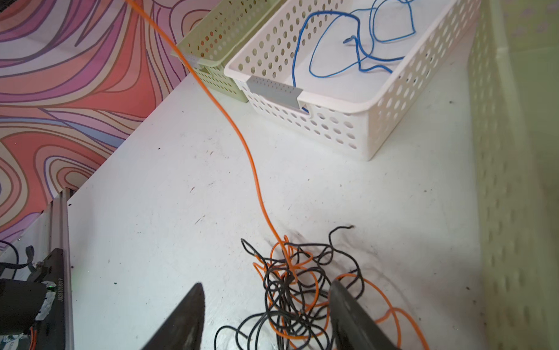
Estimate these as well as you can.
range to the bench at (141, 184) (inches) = 14.2
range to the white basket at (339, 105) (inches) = 6.4
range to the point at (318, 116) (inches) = 8.1
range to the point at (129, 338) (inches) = 8.6
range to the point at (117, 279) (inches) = 10.6
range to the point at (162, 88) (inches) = 21.8
